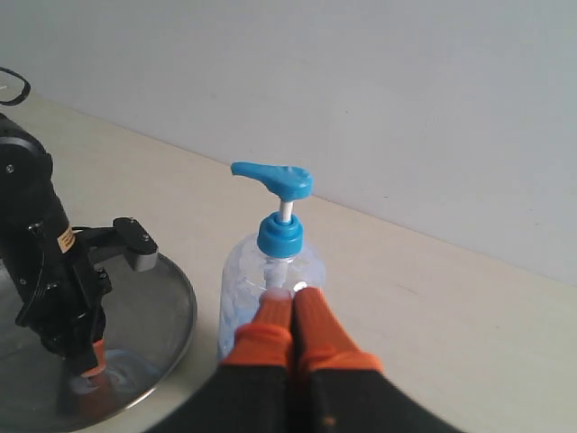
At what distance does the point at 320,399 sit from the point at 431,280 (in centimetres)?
60.8

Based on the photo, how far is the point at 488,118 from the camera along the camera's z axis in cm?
59.2

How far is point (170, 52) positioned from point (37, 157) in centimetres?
49.9

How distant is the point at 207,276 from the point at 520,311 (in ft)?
1.389

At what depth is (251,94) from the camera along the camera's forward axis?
0.731m

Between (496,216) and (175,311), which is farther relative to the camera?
(496,216)

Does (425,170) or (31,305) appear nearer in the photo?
(31,305)

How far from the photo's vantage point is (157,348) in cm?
48.4

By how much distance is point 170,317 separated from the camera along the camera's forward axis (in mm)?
520

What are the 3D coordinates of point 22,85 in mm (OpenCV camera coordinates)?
(-564, -243, 958)

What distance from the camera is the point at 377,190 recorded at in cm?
72.0

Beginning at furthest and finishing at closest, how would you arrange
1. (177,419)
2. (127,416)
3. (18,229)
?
(127,416), (18,229), (177,419)

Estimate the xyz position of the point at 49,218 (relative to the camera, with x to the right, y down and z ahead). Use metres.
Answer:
(-0.177, 0.015, 0.333)

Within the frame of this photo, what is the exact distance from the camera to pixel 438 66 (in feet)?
1.921

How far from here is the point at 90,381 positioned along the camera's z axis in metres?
0.445

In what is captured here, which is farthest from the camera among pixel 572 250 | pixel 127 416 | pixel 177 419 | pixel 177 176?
pixel 177 176

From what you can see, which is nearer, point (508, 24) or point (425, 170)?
point (508, 24)

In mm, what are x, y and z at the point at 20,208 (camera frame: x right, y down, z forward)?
(-186, 7, 312)

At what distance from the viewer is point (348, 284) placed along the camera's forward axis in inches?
23.96

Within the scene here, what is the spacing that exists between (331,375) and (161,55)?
0.777 meters

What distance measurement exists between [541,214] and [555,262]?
0.280ft

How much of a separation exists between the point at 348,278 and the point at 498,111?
0.969 ft

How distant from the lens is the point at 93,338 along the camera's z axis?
0.401 meters
